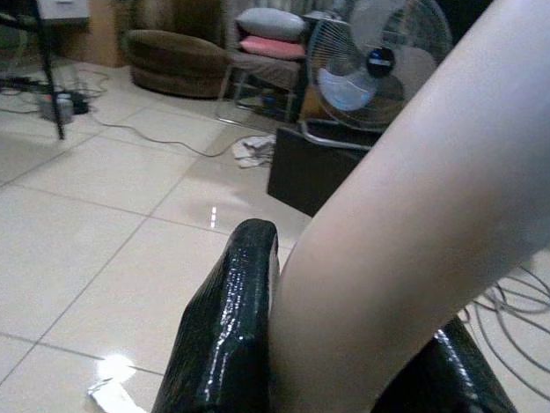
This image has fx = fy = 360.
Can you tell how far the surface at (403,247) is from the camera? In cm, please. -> 6.2 centimetres.
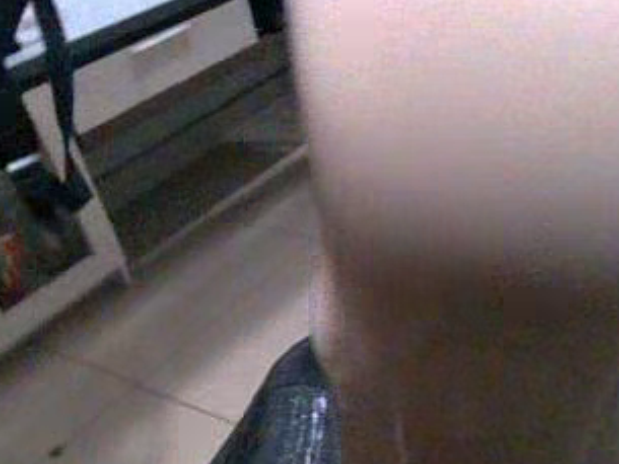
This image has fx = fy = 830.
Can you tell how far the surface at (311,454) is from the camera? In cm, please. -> 6.2 centimetres.
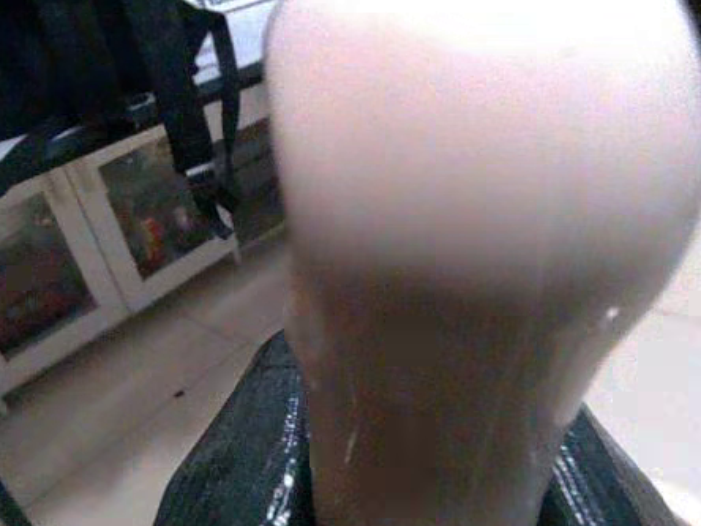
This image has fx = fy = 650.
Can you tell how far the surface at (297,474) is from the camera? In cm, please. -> 5.8 centimetres.
